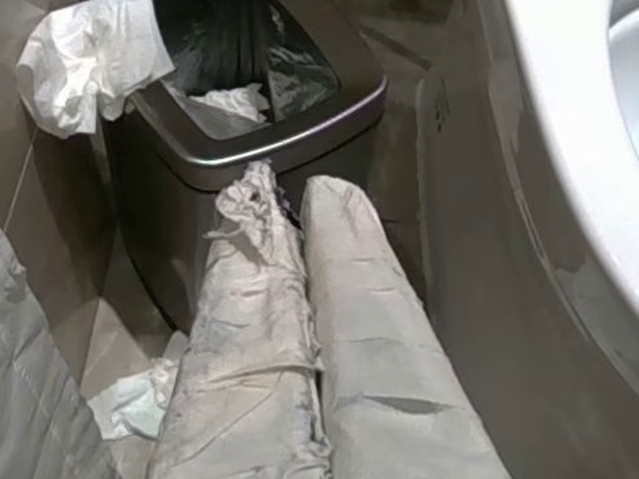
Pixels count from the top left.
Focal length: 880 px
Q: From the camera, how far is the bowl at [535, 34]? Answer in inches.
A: 19.8in from the camera.
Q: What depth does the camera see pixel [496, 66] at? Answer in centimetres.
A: Close to 51.9cm.
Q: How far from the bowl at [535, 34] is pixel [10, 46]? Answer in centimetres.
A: My estimate is 31.7cm.
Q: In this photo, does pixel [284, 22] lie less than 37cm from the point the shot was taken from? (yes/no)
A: no
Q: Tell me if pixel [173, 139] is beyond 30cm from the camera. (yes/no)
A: yes
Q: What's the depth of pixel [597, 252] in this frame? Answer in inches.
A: I'd say 16.7in.
